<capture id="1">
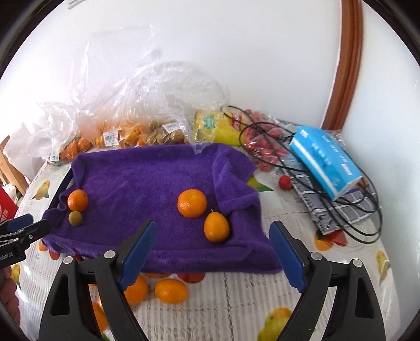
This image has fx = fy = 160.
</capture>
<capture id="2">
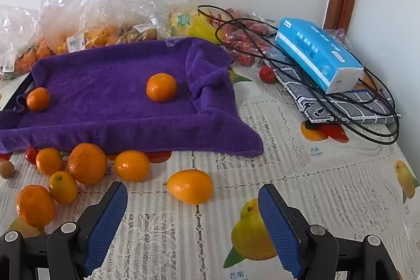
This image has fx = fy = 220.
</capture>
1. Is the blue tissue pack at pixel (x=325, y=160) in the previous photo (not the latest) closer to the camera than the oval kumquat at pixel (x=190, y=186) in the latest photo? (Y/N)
N.
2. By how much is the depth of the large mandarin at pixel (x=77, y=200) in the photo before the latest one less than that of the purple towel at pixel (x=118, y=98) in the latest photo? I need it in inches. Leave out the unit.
3.9
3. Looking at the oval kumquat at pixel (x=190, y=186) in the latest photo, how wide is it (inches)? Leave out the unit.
1.7
